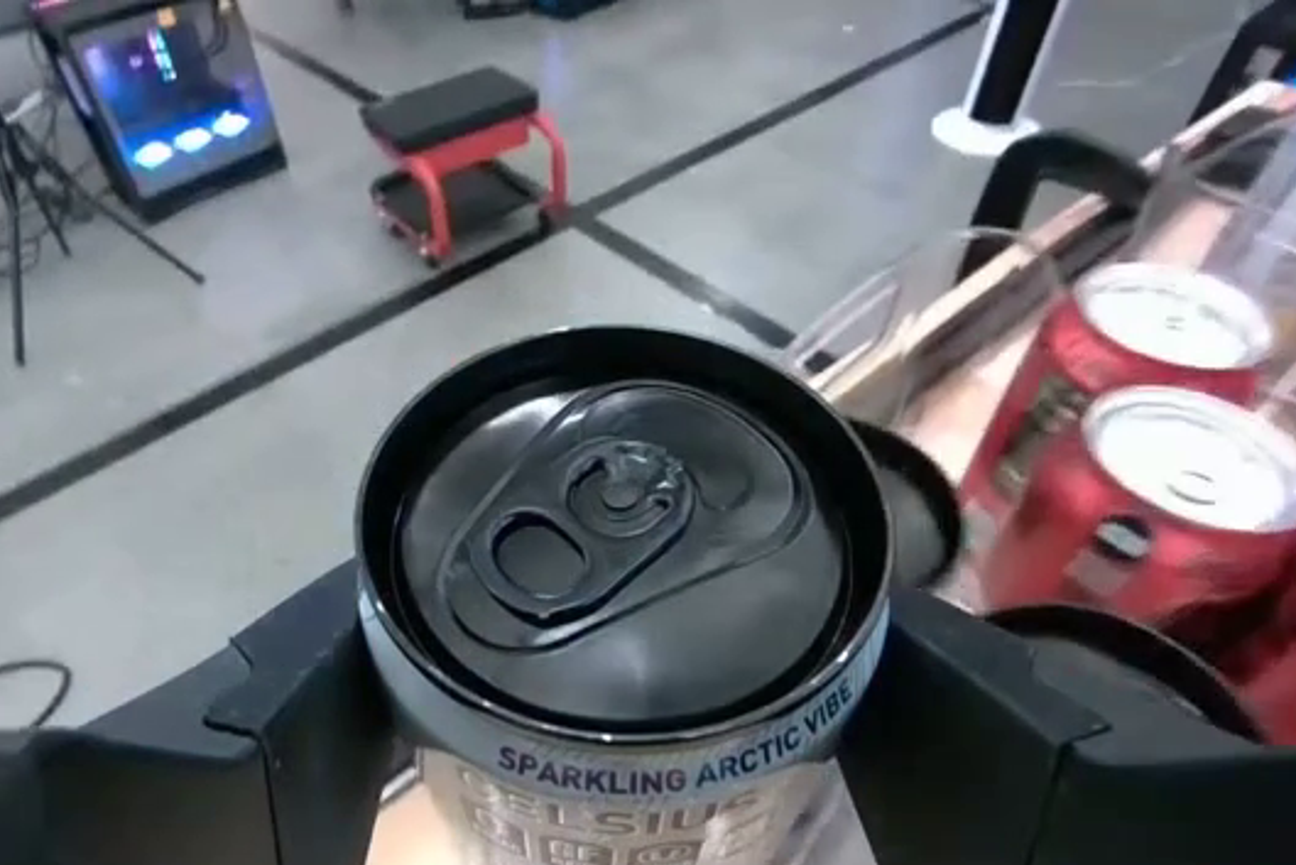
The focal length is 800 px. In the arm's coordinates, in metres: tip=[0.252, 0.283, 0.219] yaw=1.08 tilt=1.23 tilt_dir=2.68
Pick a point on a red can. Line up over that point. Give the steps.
Red can: at (1157, 327)
Going straight down, the gripper lands at: (609, 586)
Error right in the picture ≈ 0.185 m
Error up in the picture ≈ 0.146 m
Picture right, in the arm's axes = (cos(yaw), sin(yaw)) = (cos(1.08), sin(1.08)) = (0.471, 0.882)
Picture up, in the arm's axes = (-sin(yaw), cos(yaw)) = (-0.882, 0.471)
Move = error right · picture right + error up · picture up = 0.185 · (0.471, 0.882) + 0.146 · (-0.882, 0.471) = (-0.042, 0.232) m
New position = tip + move = (0.252, 0.283) + (-0.042, 0.232) = (0.210, 0.515) m
Length of the move = √((-0.042)² + 0.232²) = 0.236 m
Lined up to begin with (within 0.02 m)? 0.236 ≥ 0.02, so no
